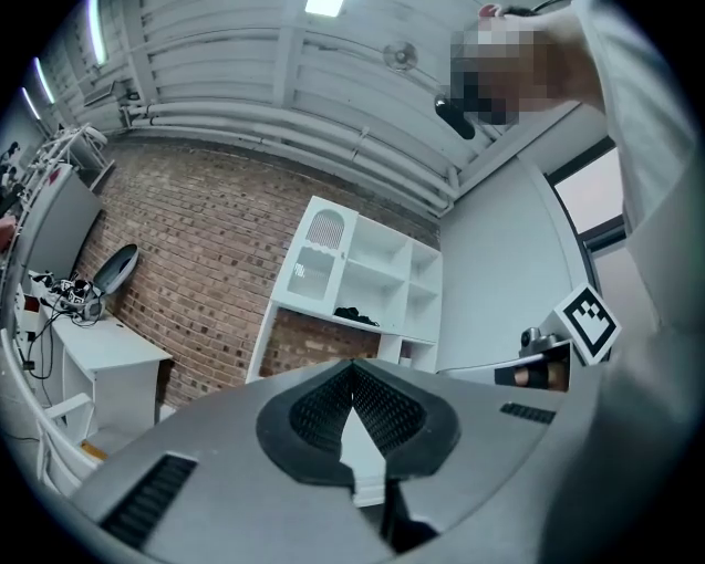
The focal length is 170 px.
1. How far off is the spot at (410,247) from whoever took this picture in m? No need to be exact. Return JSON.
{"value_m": 1.10}
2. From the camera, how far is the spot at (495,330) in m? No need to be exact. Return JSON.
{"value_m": 0.92}
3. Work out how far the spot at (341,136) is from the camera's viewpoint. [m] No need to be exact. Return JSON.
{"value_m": 1.04}
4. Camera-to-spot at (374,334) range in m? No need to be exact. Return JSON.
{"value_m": 1.19}
